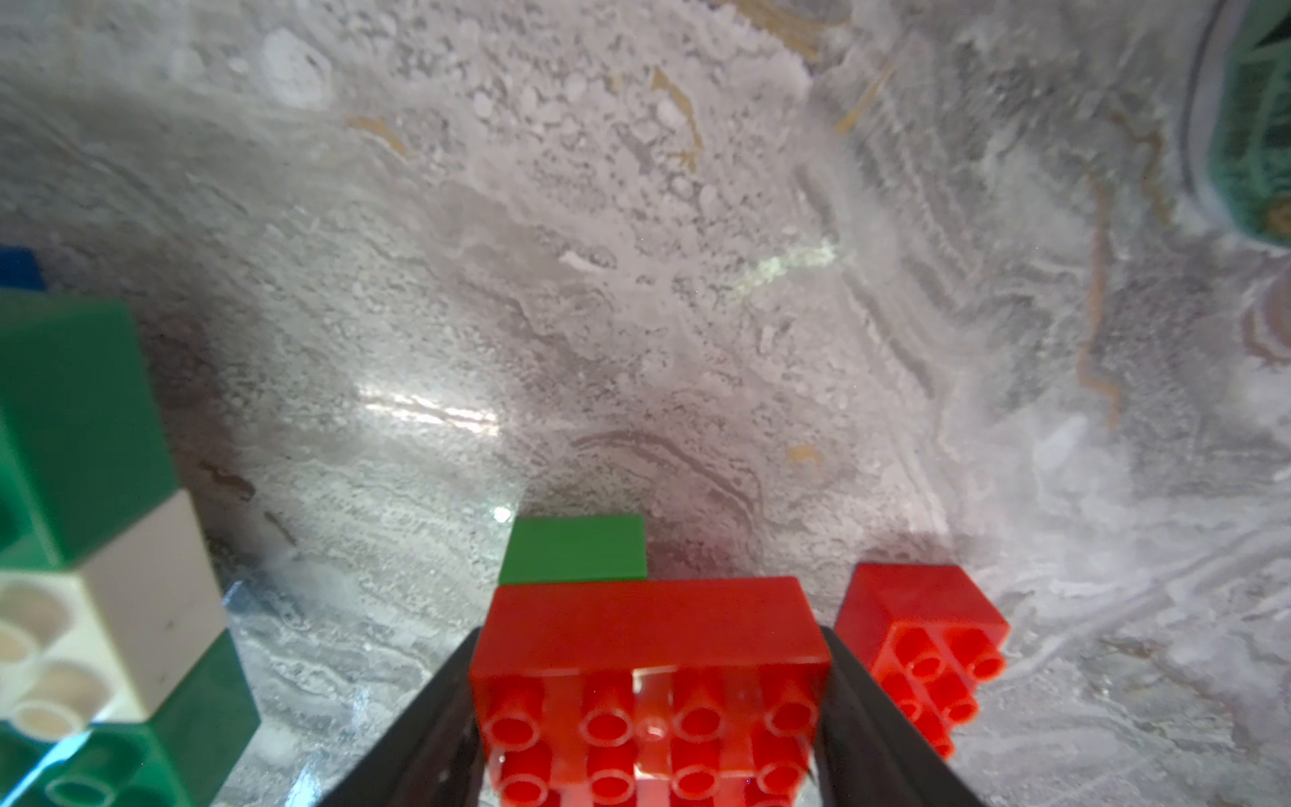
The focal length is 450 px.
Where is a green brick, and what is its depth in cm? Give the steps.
Pixel: (572, 547)
Opposite edges: (505, 552), (645, 546)
Size in the image = √((645 − 505)² + (552 − 546)²) = 140 px
Real size ≈ 3.2 cm
Depth = focal length × real size / size in the image = 450 × 3.2 / 140 = 10.3 cm
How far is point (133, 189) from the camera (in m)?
0.078
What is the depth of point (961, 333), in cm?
10.0
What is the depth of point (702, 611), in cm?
8.7
